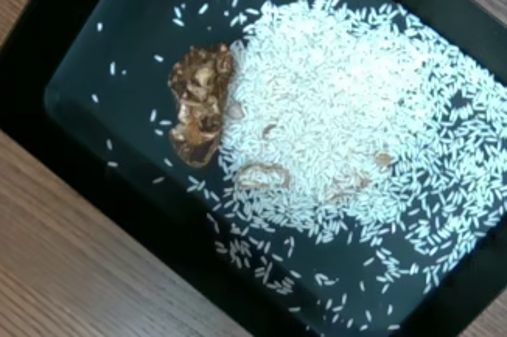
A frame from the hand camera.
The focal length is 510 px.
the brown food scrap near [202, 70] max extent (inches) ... 2.3
